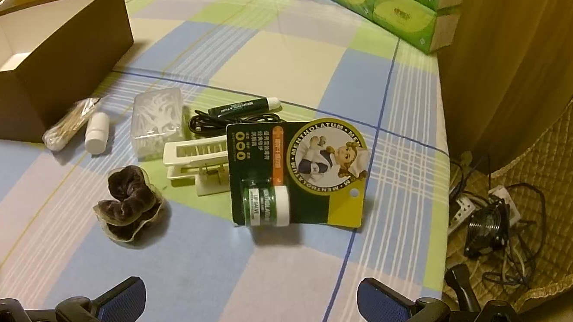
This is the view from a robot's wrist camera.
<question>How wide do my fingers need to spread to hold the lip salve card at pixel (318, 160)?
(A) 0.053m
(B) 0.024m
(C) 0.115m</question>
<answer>C</answer>
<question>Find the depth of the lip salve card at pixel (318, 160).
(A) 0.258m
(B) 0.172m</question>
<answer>A</answer>
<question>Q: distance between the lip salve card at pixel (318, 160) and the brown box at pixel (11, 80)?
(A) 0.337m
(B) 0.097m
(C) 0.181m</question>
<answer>A</answer>
